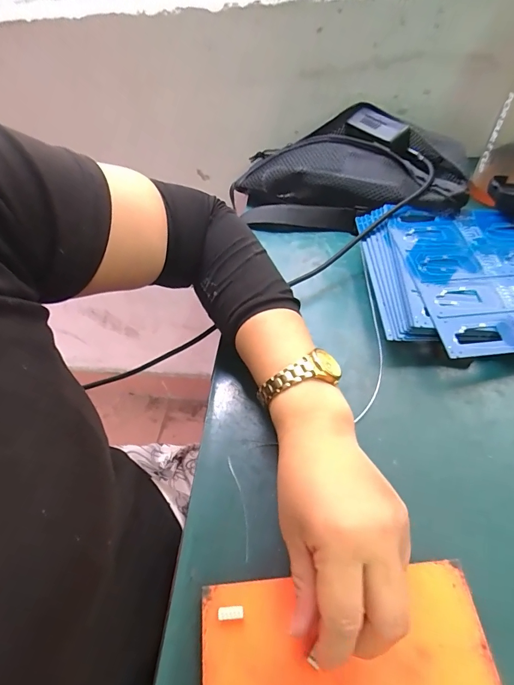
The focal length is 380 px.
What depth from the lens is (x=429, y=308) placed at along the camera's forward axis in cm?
33.3

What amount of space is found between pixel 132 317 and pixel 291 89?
0.66m

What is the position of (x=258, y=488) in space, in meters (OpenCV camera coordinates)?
(0.001, 0.114, 0.294)

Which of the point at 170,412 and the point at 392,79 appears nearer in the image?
the point at 392,79

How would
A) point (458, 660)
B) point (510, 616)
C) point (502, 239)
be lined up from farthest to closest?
point (502, 239), point (510, 616), point (458, 660)

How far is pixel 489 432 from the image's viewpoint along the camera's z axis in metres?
0.30

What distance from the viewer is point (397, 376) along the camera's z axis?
0.34 metres

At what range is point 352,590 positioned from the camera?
18.1 cm

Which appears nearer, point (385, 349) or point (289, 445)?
point (289, 445)

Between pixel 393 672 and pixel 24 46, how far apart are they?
755 millimetres

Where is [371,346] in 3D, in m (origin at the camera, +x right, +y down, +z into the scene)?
(0.109, 0.004, 0.359)

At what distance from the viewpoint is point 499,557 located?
0.837 ft

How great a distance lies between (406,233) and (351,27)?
26.0 centimetres

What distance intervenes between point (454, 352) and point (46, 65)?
2.067ft

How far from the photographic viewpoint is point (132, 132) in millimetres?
565

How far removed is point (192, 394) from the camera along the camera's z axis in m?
1.26

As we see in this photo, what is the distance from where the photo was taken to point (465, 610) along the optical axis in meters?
0.23

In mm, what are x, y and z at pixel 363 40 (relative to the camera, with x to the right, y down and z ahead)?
(128, -364, 454)

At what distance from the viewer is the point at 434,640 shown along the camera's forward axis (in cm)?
21.8

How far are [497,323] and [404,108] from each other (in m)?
0.34

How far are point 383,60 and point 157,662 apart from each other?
60.7cm

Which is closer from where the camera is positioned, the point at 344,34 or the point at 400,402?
the point at 400,402

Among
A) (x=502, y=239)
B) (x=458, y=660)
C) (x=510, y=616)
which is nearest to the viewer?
(x=458, y=660)
